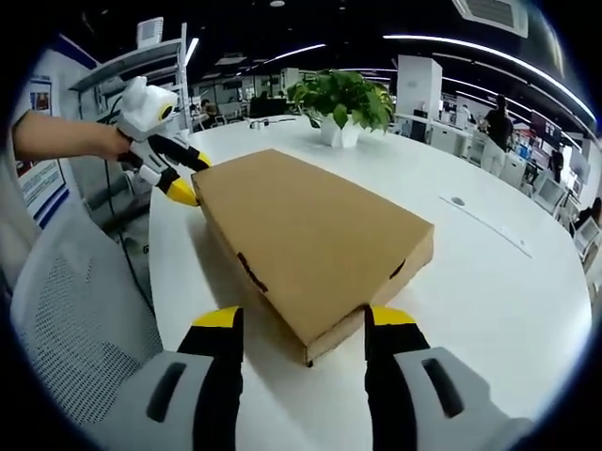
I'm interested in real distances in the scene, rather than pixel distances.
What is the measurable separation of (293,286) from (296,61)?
744.0cm

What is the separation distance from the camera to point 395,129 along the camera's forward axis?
3.861 m

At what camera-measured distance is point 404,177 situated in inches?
18.63

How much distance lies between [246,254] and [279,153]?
0.217m

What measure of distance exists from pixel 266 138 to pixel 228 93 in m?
6.329

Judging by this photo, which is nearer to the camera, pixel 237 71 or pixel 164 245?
pixel 164 245

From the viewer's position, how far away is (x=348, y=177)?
0.462m

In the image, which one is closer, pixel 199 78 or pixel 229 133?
pixel 229 133

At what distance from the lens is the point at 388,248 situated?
0.133 meters

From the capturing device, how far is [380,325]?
0.272 ft

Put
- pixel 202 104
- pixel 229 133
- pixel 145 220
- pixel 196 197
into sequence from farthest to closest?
pixel 202 104
pixel 145 220
pixel 229 133
pixel 196 197

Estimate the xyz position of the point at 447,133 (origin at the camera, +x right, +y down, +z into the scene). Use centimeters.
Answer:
(212.1, -129.2, 211.1)

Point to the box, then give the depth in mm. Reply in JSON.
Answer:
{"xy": [301, 236], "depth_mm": 150}

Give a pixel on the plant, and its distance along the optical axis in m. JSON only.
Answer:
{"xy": [344, 102], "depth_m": 0.534}

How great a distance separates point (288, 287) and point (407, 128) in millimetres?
5017

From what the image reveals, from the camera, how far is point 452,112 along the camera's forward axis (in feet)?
11.439

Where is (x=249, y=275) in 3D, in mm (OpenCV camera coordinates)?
(-35, 36, 127)

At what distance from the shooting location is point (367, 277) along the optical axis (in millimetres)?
115

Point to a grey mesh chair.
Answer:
(86,318)

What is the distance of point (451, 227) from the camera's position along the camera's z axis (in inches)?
11.66
